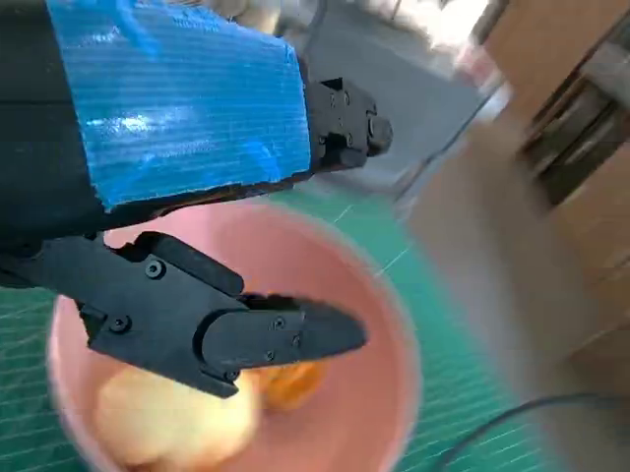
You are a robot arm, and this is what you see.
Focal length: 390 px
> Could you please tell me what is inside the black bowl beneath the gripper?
The bowl is actually pink, and it holds a pale yellowish item and something orange.
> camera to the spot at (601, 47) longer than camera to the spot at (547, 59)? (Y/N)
N.
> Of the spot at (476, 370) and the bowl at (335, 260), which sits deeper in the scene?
The spot at (476, 370).
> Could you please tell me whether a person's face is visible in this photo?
No, there isn't one visible.
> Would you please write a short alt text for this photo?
A black robotic gripper with blue tape reaches over a bowl on a green surface with grid lines.
